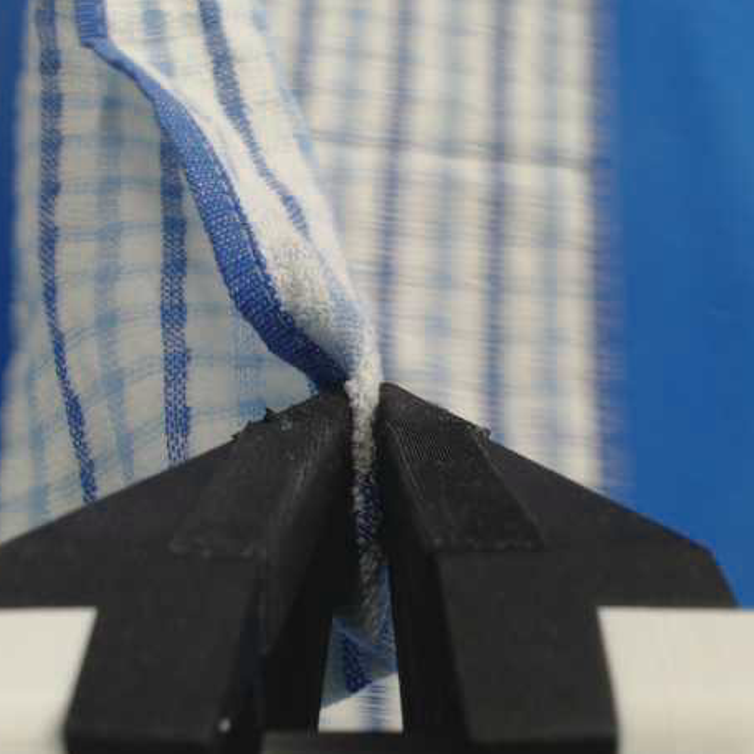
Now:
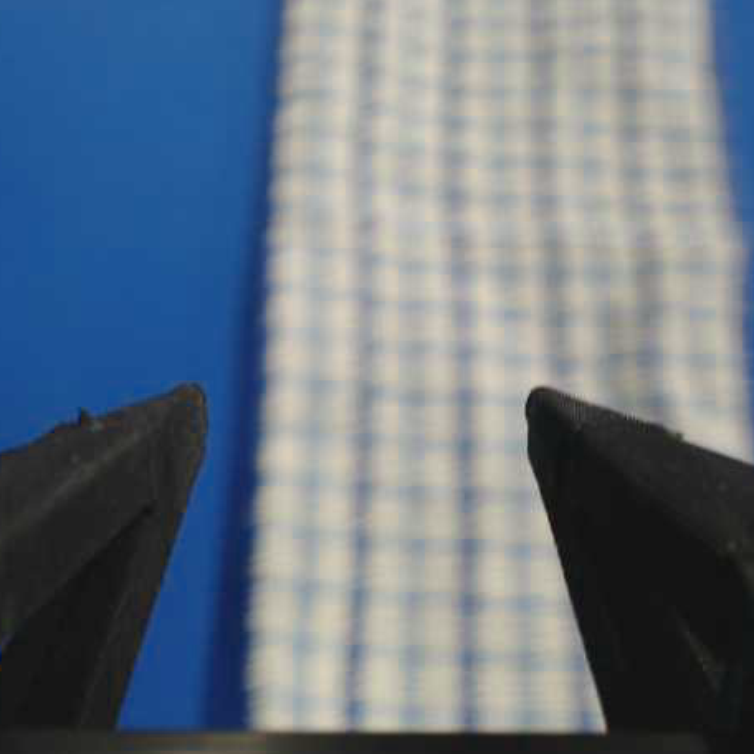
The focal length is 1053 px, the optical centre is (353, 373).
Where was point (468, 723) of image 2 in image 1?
hidden
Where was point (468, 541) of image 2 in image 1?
hidden
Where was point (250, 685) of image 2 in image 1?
hidden
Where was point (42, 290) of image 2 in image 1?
out of view
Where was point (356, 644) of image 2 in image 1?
hidden
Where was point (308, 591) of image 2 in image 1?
hidden
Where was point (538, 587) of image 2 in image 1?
hidden
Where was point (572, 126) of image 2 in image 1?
[423, 19]
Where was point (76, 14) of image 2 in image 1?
out of view
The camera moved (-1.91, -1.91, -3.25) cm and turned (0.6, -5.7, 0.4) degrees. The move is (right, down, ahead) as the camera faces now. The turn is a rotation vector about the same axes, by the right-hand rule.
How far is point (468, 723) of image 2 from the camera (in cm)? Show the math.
Match in image 1: hidden, so can't triangulate
Estimated depth ≈ 24.9 cm
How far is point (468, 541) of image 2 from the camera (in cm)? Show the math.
Match in image 1: hidden, so can't triangulate
Estimated depth ≈ 26.5 cm
